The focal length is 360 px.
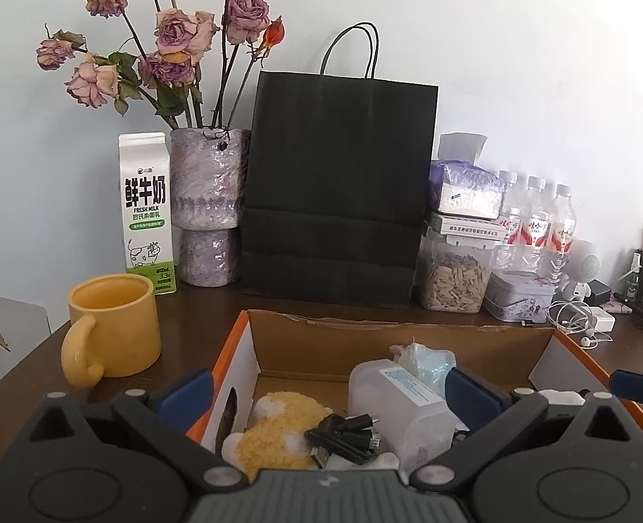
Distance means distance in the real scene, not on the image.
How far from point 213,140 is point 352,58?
26.4cm

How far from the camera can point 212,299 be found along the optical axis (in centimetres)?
50.6

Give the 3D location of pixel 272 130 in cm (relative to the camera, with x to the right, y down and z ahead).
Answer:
(-6.8, -18.1, 47.9)

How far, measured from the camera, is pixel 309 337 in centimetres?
33.0

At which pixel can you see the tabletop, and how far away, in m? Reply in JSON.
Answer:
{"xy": [30, 370], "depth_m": 0.285}

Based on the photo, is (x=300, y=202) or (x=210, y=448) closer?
(x=210, y=448)

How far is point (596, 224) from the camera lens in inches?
23.15

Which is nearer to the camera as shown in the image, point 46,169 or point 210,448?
point 210,448

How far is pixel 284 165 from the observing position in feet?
1.612

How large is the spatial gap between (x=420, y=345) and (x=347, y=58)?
0.467 m

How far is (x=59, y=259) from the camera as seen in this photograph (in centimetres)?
66.1

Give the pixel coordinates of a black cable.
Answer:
(346, 438)

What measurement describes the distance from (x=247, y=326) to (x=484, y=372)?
0.246 metres

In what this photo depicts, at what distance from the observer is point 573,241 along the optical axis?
58.4 centimetres

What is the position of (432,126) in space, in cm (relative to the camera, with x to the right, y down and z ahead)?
(14.7, -18.3, 45.1)

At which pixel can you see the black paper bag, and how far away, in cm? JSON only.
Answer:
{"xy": [336, 185], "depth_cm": 49.3}

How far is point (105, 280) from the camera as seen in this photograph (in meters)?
0.351

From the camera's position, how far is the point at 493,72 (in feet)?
1.714

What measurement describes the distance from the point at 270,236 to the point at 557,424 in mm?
471

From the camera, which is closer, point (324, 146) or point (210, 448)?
point (210, 448)
